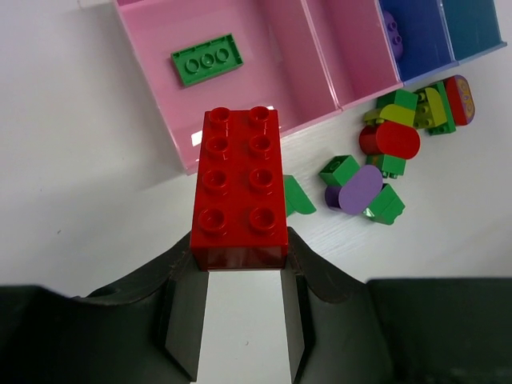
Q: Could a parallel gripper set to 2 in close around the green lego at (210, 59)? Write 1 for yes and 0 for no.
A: 1
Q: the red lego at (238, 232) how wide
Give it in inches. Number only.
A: 1.2
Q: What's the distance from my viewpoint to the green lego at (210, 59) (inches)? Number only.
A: 12.1
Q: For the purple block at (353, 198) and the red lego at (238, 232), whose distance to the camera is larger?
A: purple block
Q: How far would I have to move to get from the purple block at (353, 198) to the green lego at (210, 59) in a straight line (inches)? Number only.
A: 8.1
